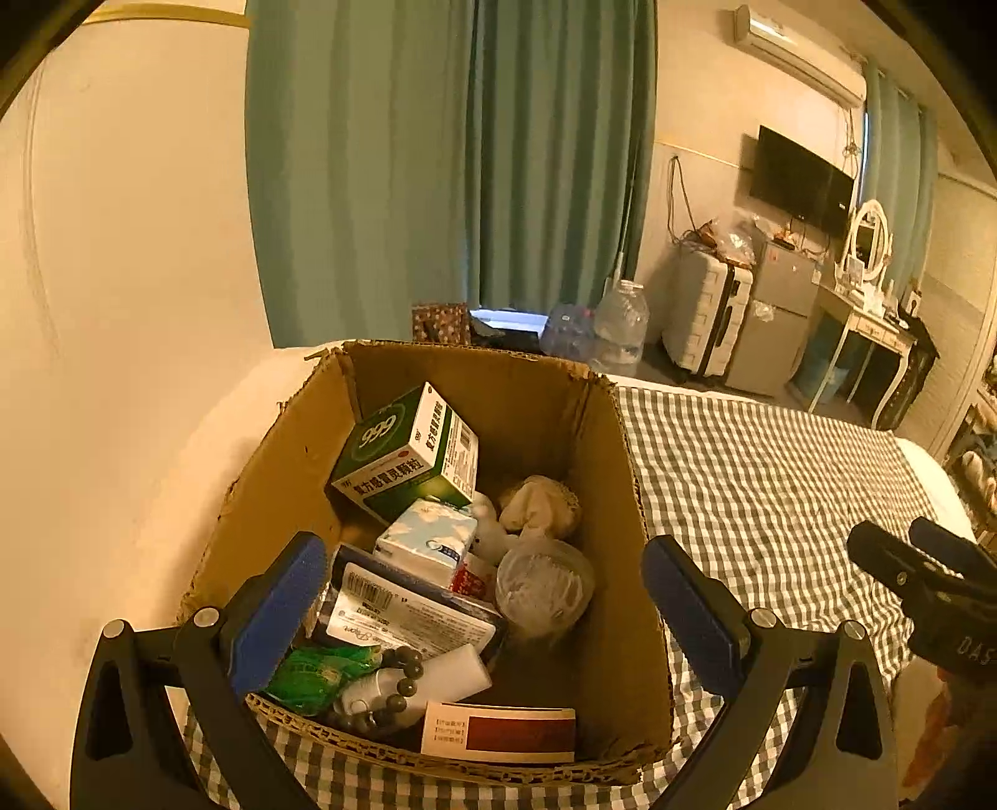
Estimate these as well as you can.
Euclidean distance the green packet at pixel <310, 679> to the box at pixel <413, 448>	16.0 cm
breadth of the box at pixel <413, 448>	10.4 cm
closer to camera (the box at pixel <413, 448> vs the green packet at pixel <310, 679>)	the green packet
